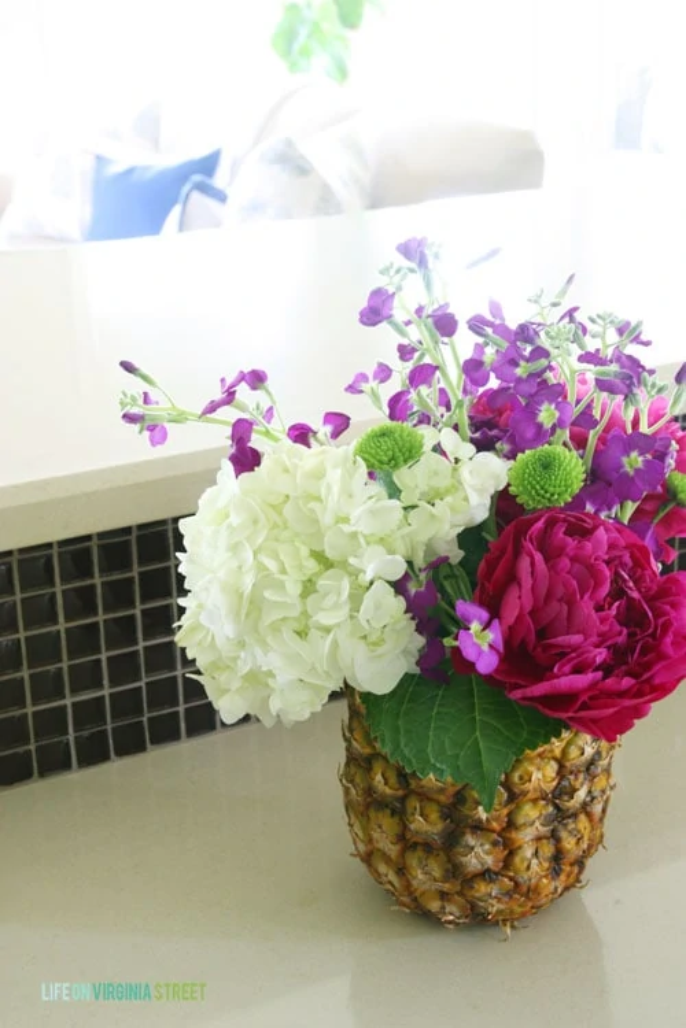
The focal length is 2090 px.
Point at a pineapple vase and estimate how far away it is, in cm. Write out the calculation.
Location: (469, 838)
Edge pixels: (349, 824), (601, 829)
Apparent size = √((601 - 349)² + (829 - 824)²) = 252 px
Physical size ≈ 12.0 cm
Depth = focal length · physical size / apparent size = 2090 · 12.0 / 252 = 99.5 cm
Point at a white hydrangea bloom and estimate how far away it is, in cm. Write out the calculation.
Location: (317, 573)
Edge pixels: (199, 675), (471, 450)
Apparent size = √((471 - 199)² + (675 - 450)²) = 353 px
Physical size ≈ 15.6 cm
Depth = focal length · physical size / apparent size = 2090 · 15.6 / 353 = 92.4 cm
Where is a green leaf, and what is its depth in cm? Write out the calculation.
Location: (456, 729)
Edge pixels: (368, 716), (560, 732)
Apparent size = √((560 - 368)² + (732 - 716)²) = 193 px
Physical size ≈ 8.6 cm
Depth = focal length · physical size / apparent size = 2090 · 8.6 / 193 = 93.1 cm
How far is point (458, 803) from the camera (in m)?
0.97
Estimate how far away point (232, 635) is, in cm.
93.4
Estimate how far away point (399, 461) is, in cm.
91.6
